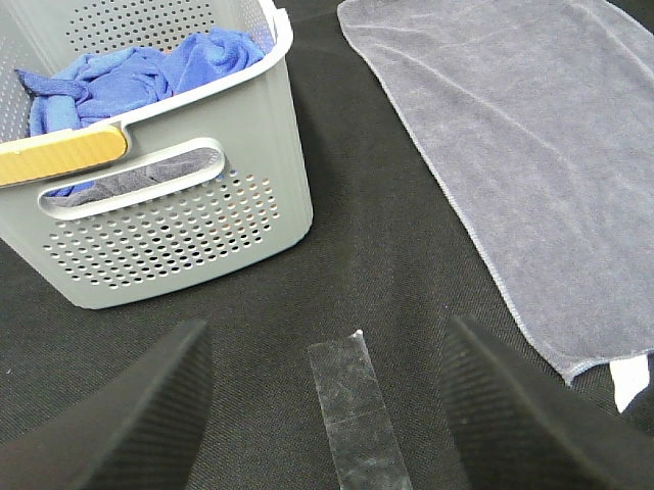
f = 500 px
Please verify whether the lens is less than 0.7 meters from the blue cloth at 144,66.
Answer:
Yes
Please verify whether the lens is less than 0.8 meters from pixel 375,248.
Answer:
Yes
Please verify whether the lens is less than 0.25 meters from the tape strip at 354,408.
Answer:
No
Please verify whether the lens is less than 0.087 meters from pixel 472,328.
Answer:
No
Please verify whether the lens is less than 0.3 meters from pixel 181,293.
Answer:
No
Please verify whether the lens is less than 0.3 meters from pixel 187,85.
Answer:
No
